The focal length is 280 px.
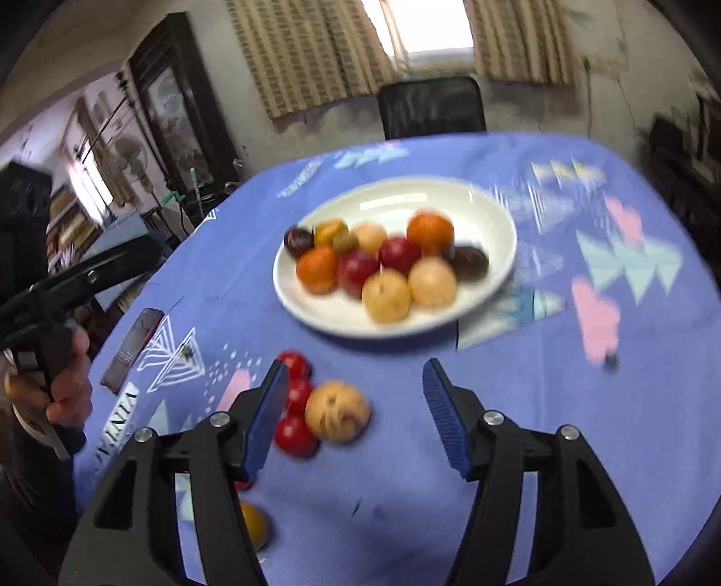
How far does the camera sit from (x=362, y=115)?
46.48 inches

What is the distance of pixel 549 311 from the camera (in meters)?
0.19

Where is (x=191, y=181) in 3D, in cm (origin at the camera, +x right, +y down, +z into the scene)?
(-110.4, -75.2, 149.0)

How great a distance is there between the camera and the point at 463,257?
0.22 m

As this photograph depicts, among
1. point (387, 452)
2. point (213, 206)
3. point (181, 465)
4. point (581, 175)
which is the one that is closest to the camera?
point (181, 465)

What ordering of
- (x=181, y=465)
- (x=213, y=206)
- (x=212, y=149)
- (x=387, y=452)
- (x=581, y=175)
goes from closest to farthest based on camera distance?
(x=181, y=465), (x=387, y=452), (x=581, y=175), (x=212, y=149), (x=213, y=206)

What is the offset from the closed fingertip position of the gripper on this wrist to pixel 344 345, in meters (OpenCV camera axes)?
(-0.012, 0.007, 0.104)

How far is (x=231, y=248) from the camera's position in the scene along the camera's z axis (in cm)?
42.6

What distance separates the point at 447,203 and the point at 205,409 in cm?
35.7

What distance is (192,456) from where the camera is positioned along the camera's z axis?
0.178 ft

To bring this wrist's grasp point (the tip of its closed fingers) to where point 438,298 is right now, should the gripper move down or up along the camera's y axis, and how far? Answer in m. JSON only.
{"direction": "up", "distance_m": 0.034}

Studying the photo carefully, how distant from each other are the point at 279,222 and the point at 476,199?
0.31 metres

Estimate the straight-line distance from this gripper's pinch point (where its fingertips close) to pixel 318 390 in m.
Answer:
0.06

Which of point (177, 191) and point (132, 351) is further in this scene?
point (177, 191)

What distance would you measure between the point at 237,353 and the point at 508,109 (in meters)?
1.41

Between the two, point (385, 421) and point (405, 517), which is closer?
point (405, 517)

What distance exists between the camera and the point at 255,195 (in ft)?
1.92

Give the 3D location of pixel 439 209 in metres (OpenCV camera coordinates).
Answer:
(0.102, -0.105, 0.323)

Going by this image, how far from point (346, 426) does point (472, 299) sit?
0.413ft

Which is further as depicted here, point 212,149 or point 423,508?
point 212,149

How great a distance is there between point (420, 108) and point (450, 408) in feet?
3.79

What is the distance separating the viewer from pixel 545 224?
264 millimetres

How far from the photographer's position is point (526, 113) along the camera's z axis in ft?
2.99

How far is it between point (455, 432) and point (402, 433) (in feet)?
0.36

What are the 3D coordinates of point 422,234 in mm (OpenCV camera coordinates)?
(59, -56, 246)

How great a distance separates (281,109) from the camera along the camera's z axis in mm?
1192

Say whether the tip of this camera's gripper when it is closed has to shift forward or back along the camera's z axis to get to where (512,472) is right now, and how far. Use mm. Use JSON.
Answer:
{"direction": "back", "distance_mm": 80}
